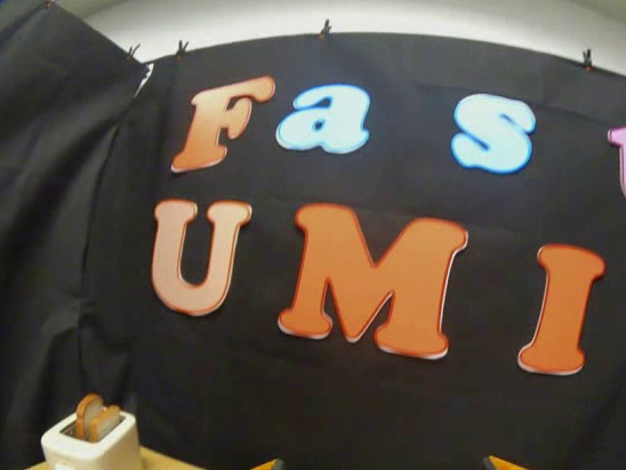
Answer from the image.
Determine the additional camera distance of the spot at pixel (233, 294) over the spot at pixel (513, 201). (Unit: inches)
5.1 inches

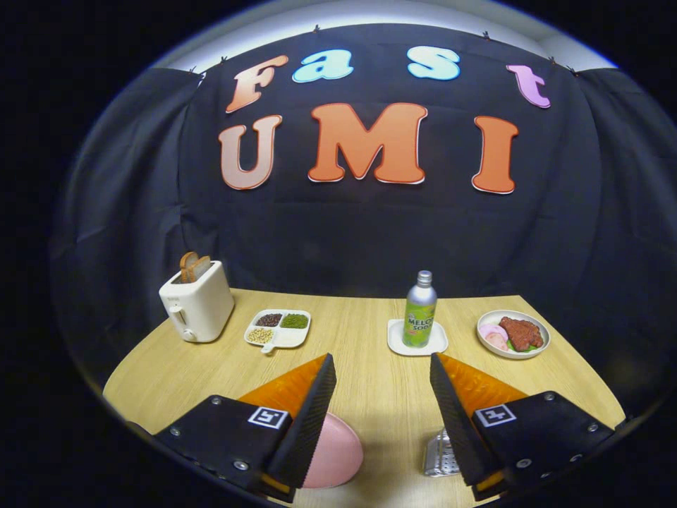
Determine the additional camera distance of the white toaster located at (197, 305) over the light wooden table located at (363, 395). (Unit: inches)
4.4 inches

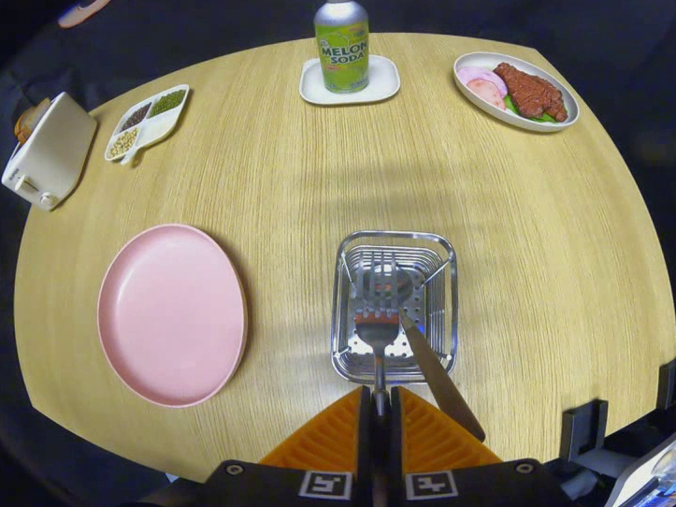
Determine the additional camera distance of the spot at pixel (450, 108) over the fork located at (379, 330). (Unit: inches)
6.9 inches

